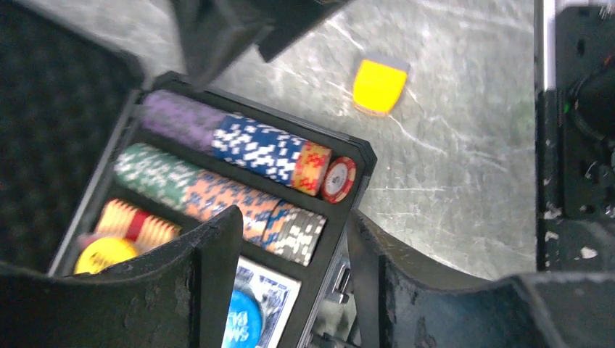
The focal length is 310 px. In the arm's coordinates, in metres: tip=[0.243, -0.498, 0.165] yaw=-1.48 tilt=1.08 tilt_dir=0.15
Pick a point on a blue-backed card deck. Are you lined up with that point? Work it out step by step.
Blue-backed card deck: pixel (264, 279)
Where the gripper would land if lowered vertically: (311, 220)
Gap right in the image: about -0.035 m
Gap up in the image: about -0.043 m
Image right, in the arm's axes = (cos(yaw), sin(yaw)) = (cos(-1.48), sin(-1.48)) = (0.091, -0.996)
Image up, in the arm's axes = (-sin(yaw), cos(yaw)) = (0.996, 0.091)
Move = gap right * image right + gap up * image up = -0.035 * (0.091, -0.996) + (-0.043) * (0.996, 0.091) = (-0.046, 0.031) m
New position = tip + move = (0.243, -0.498) + (-0.046, 0.031) = (0.197, -0.467) m
Distance to move = sqrt((-0.046)^2 + 0.031^2) = 0.055 m
Lined up (within 0.02 m)? 0.055 >= 0.02, so no
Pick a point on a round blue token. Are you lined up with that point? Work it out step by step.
Round blue token: pixel (244, 319)
Where the gripper would land if lowered vertically: (311, 220)
Gap right in the image: about -0.045 m
Gap up in the image: about -0.068 m
Image right, in the arm's axes = (cos(yaw), sin(yaw)) = (cos(-1.48), sin(-1.48)) = (0.091, -0.996)
Image up, in the arm's axes = (-sin(yaw), cos(yaw)) = (0.996, 0.091)
Move = gap right * image right + gap up * image up = -0.045 * (0.091, -0.996) + (-0.068) * (0.996, 0.091) = (-0.072, 0.039) m
New position = tip + move = (0.243, -0.498) + (-0.072, 0.039) = (0.171, -0.459) m
Distance to move = sqrt((-0.072)^2 + 0.039^2) = 0.082 m
Lined up (within 0.02 m)? 0.082 >= 0.02, so no
